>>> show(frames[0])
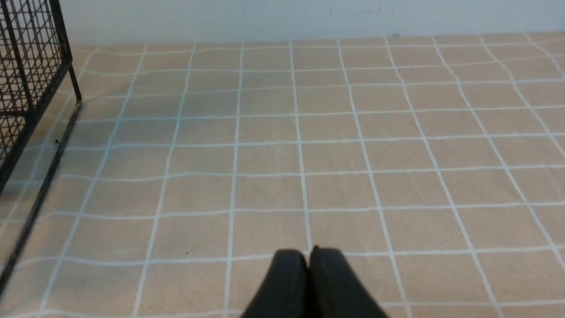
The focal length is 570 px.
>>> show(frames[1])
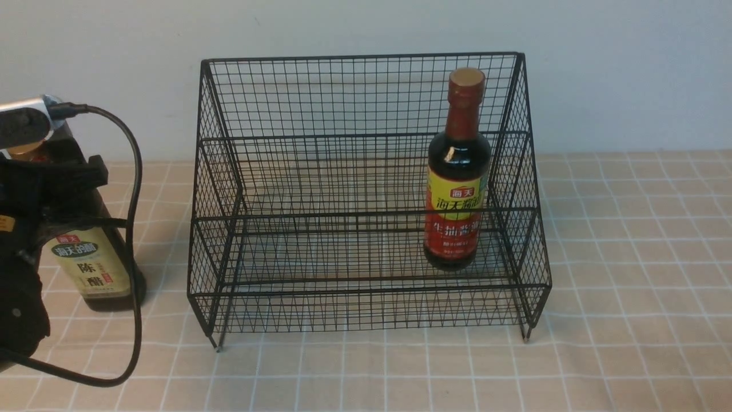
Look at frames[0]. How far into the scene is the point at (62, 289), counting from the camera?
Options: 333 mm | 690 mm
333 mm
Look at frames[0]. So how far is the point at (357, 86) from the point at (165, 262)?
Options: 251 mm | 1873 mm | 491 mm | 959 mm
251 mm
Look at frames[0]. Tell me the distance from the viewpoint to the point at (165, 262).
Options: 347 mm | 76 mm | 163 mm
347 mm
